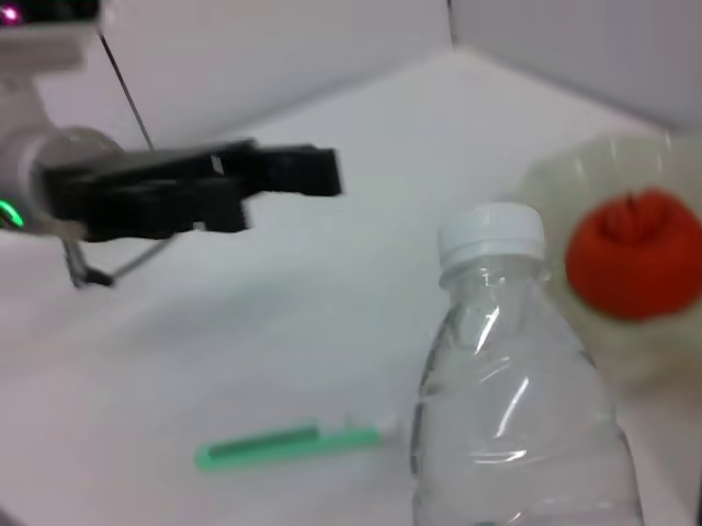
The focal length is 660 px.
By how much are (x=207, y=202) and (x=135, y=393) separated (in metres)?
0.23

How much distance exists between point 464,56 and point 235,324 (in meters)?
0.50

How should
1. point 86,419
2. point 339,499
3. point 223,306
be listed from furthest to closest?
point 223,306 > point 86,419 > point 339,499

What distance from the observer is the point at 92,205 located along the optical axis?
1.053 ft

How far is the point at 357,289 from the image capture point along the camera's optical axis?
518 mm

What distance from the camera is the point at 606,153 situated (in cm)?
49.7

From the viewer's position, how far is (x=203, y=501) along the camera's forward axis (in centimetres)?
38.8

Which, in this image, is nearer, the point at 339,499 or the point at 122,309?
the point at 339,499

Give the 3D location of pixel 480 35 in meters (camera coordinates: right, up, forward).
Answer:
(0.148, 0.277, 0.807)

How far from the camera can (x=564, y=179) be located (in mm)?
494

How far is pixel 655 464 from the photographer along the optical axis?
348 millimetres

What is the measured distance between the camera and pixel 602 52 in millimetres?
639

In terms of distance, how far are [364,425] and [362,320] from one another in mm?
98

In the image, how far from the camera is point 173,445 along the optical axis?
428mm

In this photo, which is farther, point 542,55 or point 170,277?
point 542,55

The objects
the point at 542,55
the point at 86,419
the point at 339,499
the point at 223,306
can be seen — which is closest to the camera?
the point at 339,499

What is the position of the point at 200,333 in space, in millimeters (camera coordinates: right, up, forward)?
(-123, -53, 515)

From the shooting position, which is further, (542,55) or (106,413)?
(542,55)

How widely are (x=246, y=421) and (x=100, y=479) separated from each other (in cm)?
9.5

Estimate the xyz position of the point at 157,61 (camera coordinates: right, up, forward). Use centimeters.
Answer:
(-22.7, 22.9, 75.4)

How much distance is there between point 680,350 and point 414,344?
16.3 cm

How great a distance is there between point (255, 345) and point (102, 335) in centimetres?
14.0

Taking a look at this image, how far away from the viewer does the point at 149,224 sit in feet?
1.00
